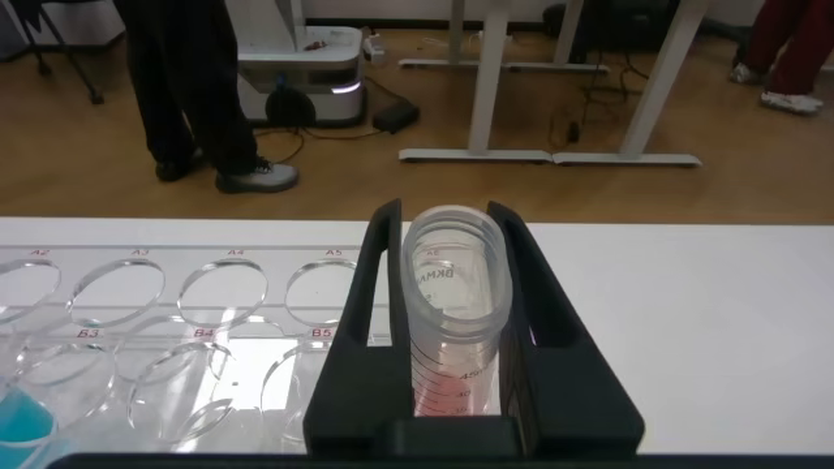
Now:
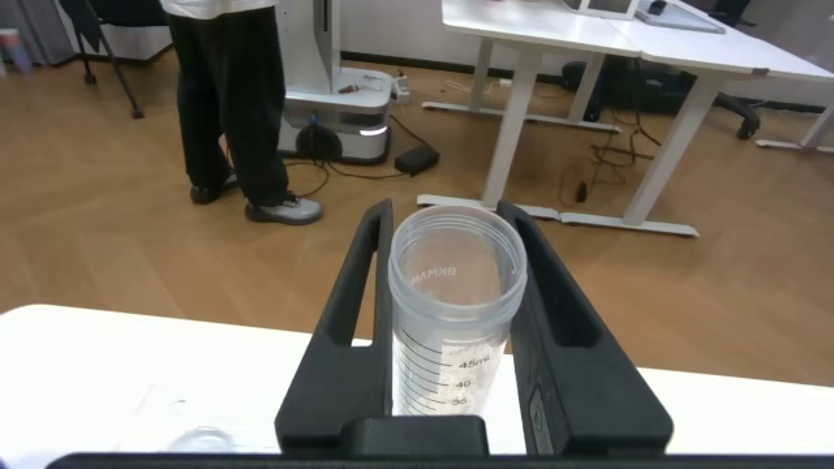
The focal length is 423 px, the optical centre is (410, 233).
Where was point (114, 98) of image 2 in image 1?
[72, 87]
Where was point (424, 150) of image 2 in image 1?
[402, 106]
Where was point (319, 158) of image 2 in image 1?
[293, 124]
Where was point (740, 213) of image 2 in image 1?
[742, 138]
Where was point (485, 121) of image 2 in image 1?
[466, 74]
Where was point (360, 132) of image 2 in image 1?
[332, 90]
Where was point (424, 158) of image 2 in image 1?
[402, 113]
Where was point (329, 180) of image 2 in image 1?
[304, 145]
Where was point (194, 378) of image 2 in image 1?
[35, 279]
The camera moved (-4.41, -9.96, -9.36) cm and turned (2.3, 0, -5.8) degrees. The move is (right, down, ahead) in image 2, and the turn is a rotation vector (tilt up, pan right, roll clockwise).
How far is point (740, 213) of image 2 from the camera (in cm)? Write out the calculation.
Match in image 1: (742, 138)
Lens distortion: small
Corrected for the turn = (742, 138) rotated by (-2.3, 0, 5.8) degrees = (747, 189)
Disparity in y = 189 - 213 = -24 px
Pixels from centre = 189 - 233 = -44 px
Depth = (focal length * move down - pixels from centre * move ahead) / disparity = (423 * (-9.96) - (-44) * (-9.36)) / (-24) = (-4213.08 - 411.84) / (-24) = -4624.92 / (-24) = 192.7 cm
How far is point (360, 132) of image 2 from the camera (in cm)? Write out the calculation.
Match in image 1: (332, 90)
Lens distortion: small
Corrected for the turn = (332, 90) rotated by (-2.3, 0, 5.8) degrees = (347, 102)
Disparity in y = 102 - 132 = -30 px
Pixels from centre = 102 - 233 = -131 px
Depth = (focal length * move down - pixels from centre * move ahead) / disparity = (423 * (-9.96) - (-131) * (-9.36)) / (-30) = (-4213.08 - 1226.16) / (-30) = -5439.24 / (-30) = 181.3 cm
